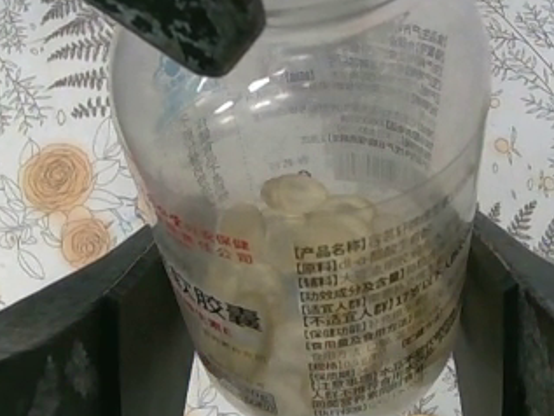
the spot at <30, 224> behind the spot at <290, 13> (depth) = 320 millimetres
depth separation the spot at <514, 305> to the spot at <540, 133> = 296 millimetres
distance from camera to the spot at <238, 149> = 79 millimetres
